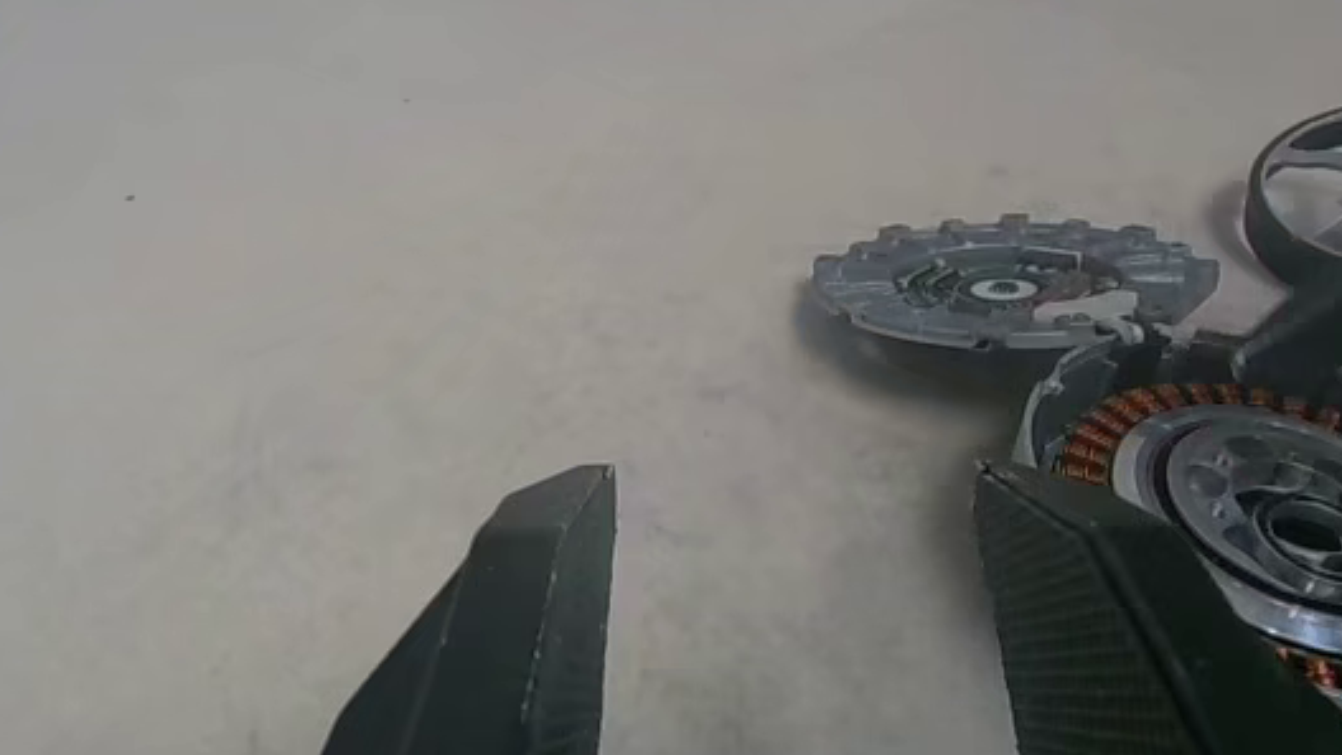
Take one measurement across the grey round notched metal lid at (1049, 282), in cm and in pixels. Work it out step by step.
True size: about 8.8 cm
Opposite edges: (814, 282), (1216, 282)
Apparent size = 1216 - 814 = 402 px
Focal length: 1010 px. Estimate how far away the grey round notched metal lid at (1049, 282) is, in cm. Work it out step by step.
Depth = focal length * true size / apparent size = 1010 * 8.8 / 402 = 22.1 cm
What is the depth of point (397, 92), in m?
0.35
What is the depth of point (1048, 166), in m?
0.31
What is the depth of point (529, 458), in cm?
20.0
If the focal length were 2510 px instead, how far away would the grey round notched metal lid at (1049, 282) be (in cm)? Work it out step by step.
Depth = focal length * true size / apparent size = 2510 * 8.8 / 402 = 54.9 cm
